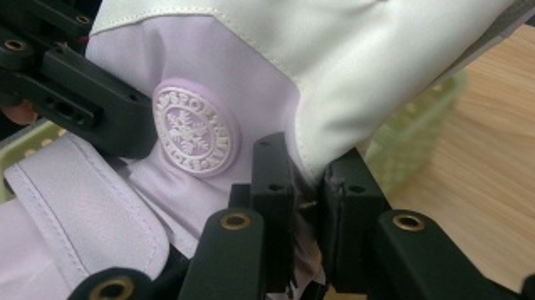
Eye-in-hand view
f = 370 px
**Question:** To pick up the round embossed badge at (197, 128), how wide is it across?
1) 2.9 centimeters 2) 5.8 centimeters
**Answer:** 1

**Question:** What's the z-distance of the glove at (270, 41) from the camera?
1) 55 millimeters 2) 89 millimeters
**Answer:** 2

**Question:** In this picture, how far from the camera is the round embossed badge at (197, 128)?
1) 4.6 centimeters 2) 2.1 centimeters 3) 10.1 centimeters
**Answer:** 3

